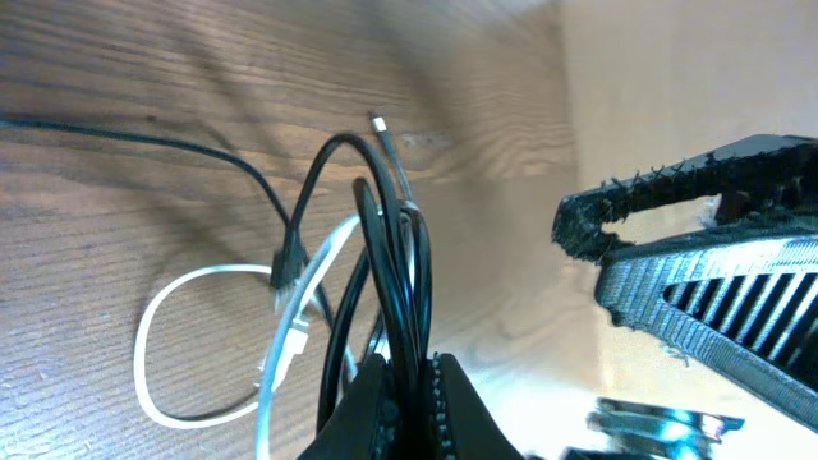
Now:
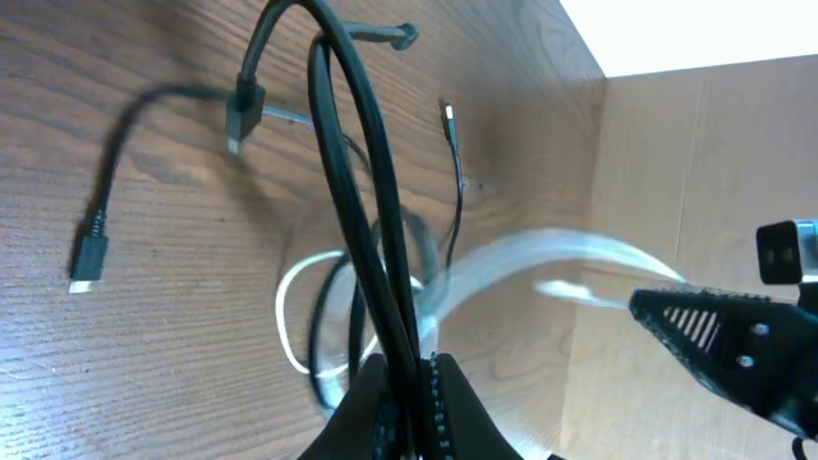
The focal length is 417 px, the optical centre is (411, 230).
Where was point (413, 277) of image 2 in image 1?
hidden
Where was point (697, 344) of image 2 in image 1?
moved
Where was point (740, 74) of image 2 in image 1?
out of view
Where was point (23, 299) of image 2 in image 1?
out of view
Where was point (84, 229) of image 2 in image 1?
out of view
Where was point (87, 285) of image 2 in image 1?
out of view
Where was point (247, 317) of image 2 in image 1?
[160, 345]
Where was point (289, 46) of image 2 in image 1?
[119, 32]
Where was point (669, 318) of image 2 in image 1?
moved
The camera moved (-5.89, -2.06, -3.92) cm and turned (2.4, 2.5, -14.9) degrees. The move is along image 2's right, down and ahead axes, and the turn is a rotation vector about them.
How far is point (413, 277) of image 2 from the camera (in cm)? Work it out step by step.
Same point in image 1: hidden, so can't triangulate
Estimated depth ≈ 39.7 cm
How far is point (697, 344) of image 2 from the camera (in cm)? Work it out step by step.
Same point in image 1: it moved, so can't triangulate
Estimated depth ≈ 25.0 cm
